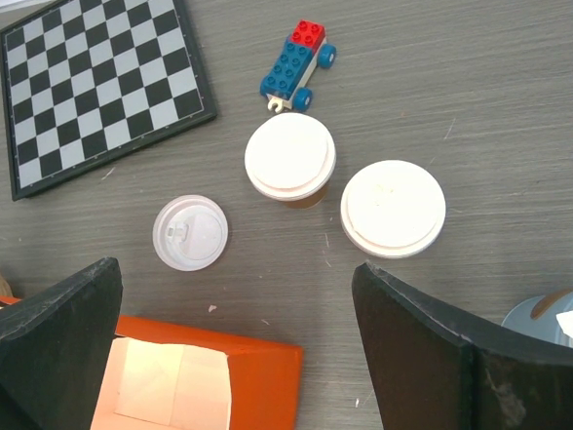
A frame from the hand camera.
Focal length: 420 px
camera range to the spot at pixel (x=301, y=262)	19.0 inches.
the spot at pixel (x=252, y=198) distance from lens	20.2 inches.
depth to the spot at pixel (x=354, y=214)	15.1 inches.
the spot at pixel (x=282, y=314) to the spot at pixel (x=252, y=198) straight line	5.6 inches.
